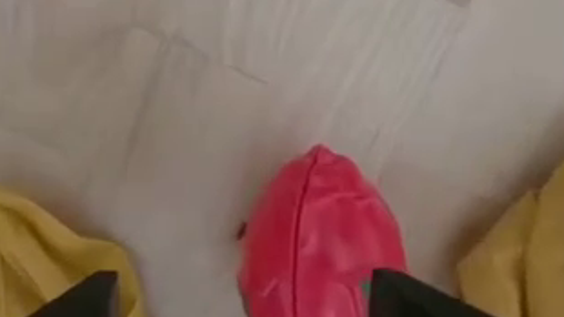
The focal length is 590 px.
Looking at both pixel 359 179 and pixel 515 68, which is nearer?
pixel 359 179

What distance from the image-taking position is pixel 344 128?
196 mm

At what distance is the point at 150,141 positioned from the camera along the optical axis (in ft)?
0.587

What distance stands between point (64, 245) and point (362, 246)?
0.283 ft

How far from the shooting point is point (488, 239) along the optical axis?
201 millimetres

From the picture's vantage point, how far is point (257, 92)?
0.186 metres

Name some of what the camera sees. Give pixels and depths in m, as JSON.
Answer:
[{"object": "yellow cloth", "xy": [86, 257], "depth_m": 0.172}]

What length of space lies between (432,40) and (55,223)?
130mm

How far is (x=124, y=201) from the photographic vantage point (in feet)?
0.591

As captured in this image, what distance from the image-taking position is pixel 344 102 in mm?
194

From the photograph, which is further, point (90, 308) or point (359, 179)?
point (359, 179)

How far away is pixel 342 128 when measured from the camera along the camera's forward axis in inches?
7.70

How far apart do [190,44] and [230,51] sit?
0.012 m

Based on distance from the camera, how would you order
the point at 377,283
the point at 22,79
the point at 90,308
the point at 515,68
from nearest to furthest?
the point at 90,308
the point at 377,283
the point at 22,79
the point at 515,68

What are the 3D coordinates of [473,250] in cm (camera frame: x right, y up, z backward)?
(6.1, -3.0, -20.2)

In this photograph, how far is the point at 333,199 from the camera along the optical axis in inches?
6.30

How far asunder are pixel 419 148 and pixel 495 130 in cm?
2.7

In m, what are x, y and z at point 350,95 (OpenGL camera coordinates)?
(0.021, 0.020, -0.194)
